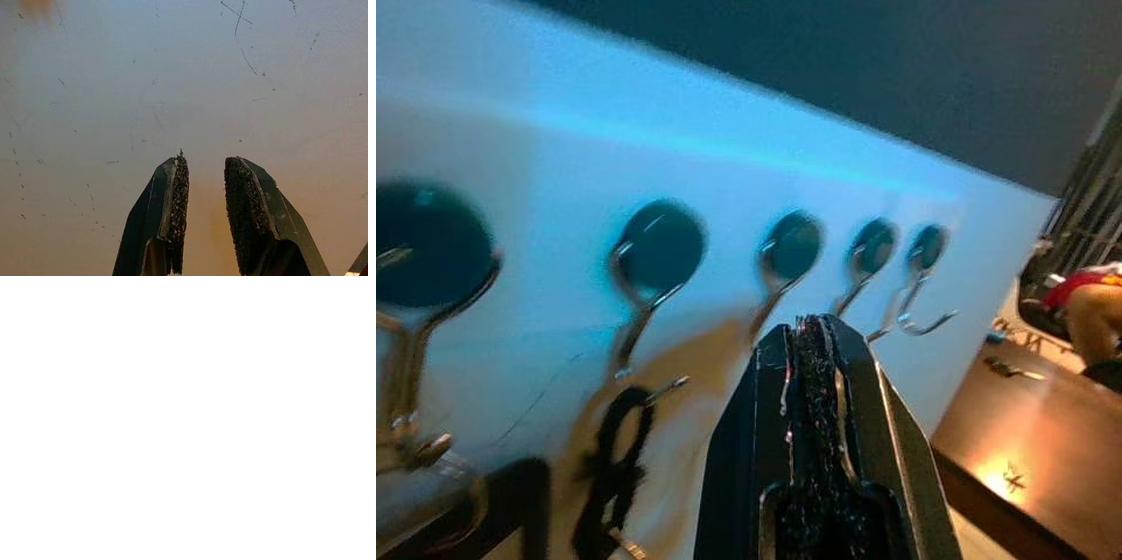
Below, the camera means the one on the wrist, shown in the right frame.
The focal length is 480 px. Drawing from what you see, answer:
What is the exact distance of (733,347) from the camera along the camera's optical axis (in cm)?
11.7

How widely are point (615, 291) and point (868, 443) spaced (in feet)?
0.17

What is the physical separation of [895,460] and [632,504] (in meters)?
0.07

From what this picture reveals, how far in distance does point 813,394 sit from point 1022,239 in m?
0.21

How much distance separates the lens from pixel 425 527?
7.9 cm

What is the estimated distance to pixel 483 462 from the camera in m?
0.08

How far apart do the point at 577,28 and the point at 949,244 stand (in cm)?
15.5

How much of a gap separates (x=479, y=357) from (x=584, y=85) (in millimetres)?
45

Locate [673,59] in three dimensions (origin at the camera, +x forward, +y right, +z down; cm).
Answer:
(7.7, -1.3, -3.6)

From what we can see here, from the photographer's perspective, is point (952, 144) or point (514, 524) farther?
point (952, 144)

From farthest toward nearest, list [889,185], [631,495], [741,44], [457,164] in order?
[889,185] → [631,495] → [741,44] → [457,164]

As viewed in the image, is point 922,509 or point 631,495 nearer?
point 922,509

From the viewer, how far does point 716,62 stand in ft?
0.27

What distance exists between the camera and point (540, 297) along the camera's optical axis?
0.08 m

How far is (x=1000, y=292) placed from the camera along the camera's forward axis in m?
0.26

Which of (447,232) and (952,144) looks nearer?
(447,232)

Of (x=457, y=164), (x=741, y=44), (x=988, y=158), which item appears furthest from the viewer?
(x=988, y=158)

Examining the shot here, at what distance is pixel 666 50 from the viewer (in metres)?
0.08

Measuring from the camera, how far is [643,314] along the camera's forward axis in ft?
0.31

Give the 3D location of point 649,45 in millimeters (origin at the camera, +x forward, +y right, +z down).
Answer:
(73, -16, -36)

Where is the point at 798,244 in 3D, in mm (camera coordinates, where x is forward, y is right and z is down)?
(114, 11, -9)

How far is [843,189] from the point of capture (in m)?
0.12
